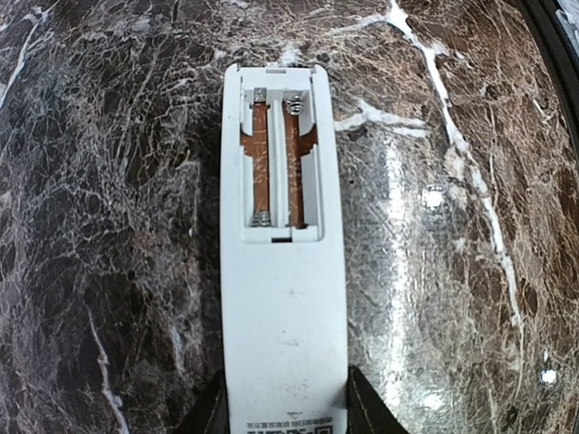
<question>Can you measure the surface at (173, 277) to the surface at (191, 16)? (in inches) Just the number.</question>
<answer>5</answer>
<question>Camera-to-surface at (403, 300) range? (in inches) Just the number.</question>
<answer>4</answer>
<question>Can you estimate how far the surface at (242, 415) is from the surface at (298, 66)? (in inches) Just the number.</question>
<answer>5</answer>
<question>Measure the surface at (95, 407) to the surface at (403, 300), straight line. (in inches) Just the number.</question>
<answer>5</answer>
<question>Is the surface at (173, 277) more than 8 in from where the picture was taken? Reply YES or NO.</question>
<answer>NO.</answer>
<question>How much distance separates the camera from the surface at (298, 66)? (in inches) Just the number.</question>
<answer>5</answer>
<question>How far away does the surface at (95, 407) sit from the point where this was shot? (in inches) Just the number.</question>
<answer>4</answer>
<question>How far does the camera sit from the surface at (191, 16)? (in inches) Just the number.</question>
<answer>5</answer>
